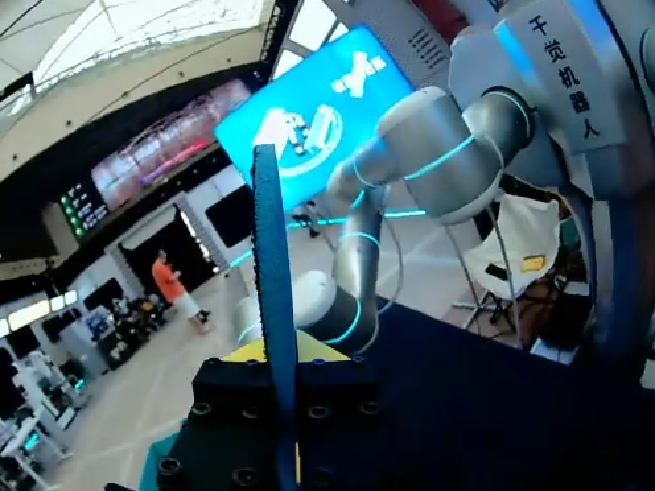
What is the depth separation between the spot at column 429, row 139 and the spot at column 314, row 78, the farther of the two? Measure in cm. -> 94 centimetres
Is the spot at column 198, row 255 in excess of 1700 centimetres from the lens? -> no
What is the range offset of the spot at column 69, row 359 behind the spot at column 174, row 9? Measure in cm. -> 105 centimetres
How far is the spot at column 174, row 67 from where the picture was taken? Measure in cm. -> 429 centimetres
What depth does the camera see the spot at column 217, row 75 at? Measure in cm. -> 547 centimetres
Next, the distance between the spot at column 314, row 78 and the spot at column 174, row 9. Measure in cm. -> 438 centimetres
